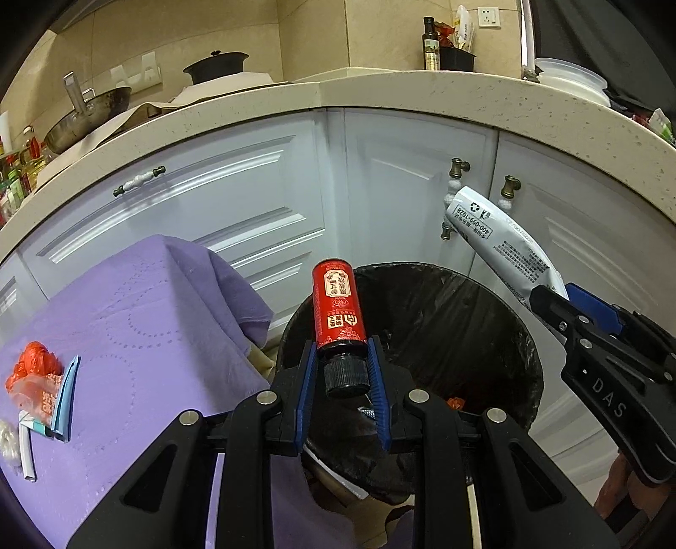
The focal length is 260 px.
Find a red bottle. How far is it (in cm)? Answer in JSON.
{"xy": [339, 324], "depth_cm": 11.3}
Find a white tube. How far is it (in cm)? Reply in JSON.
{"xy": [496, 237], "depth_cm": 13.9}
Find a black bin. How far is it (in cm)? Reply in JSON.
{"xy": [461, 342], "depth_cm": 31.3}
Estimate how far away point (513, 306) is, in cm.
30.4
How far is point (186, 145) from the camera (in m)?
0.375
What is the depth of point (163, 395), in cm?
13.0
